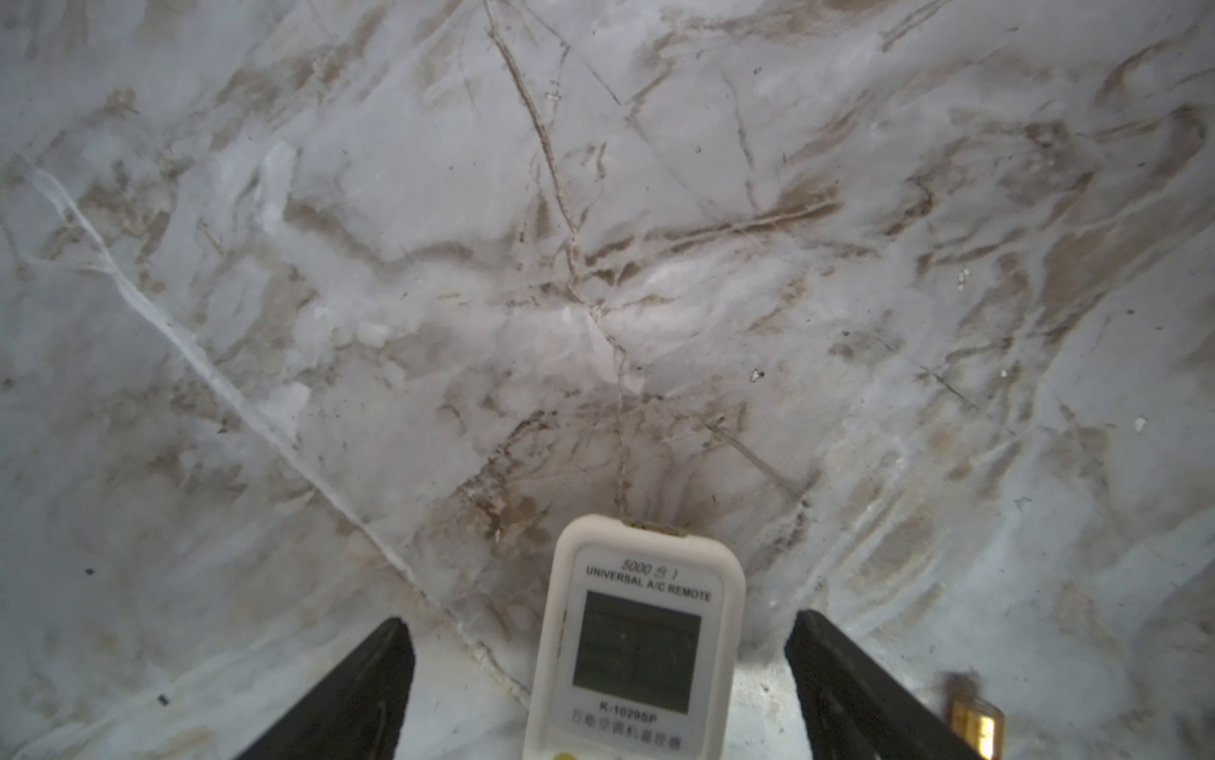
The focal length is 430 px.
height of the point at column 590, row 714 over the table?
19 millimetres

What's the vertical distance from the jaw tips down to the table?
37 millimetres

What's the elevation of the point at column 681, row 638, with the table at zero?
19 millimetres

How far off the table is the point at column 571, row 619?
19 millimetres

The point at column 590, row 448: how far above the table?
0 millimetres

